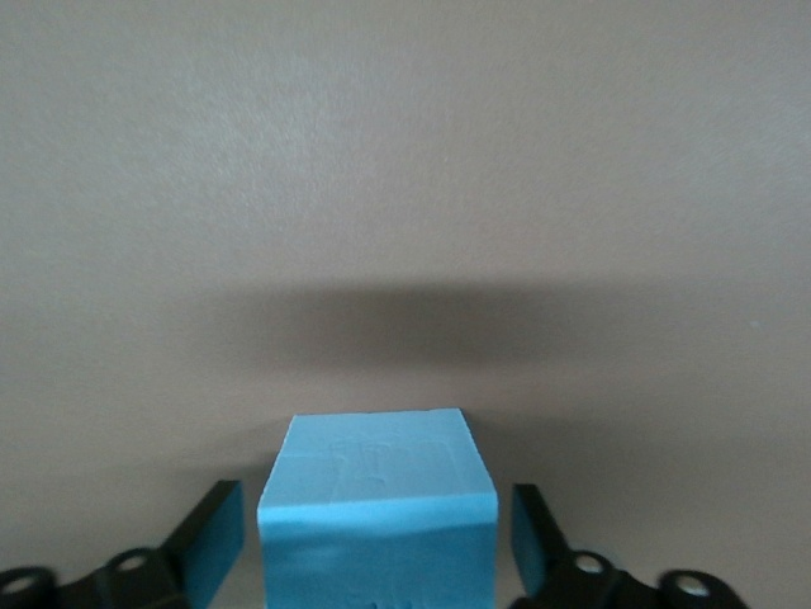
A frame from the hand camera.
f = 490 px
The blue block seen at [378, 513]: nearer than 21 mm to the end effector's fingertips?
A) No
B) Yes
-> A
